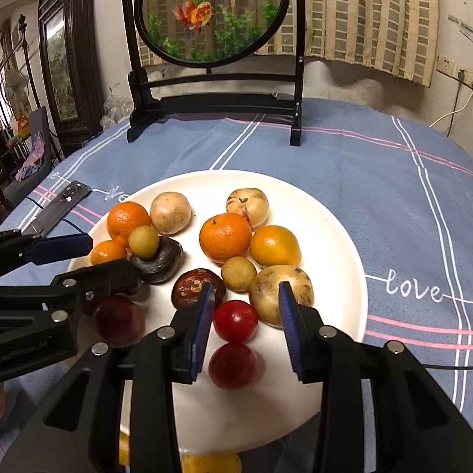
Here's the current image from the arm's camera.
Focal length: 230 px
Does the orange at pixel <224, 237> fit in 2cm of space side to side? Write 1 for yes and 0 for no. 0
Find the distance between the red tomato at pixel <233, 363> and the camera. Around 11.8cm.
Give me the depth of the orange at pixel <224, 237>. The depth is 17.7cm.
